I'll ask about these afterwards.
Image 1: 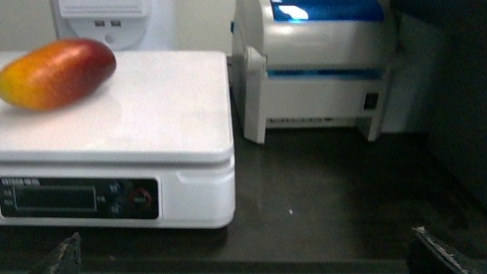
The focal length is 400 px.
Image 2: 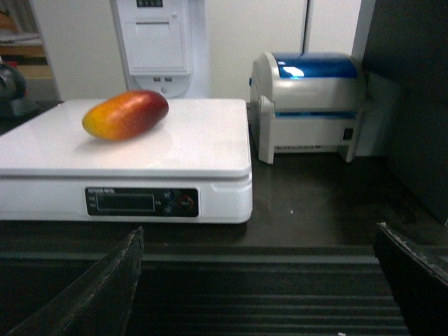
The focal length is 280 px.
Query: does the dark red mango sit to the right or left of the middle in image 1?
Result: left
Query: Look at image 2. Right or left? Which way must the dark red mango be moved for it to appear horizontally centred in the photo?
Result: right
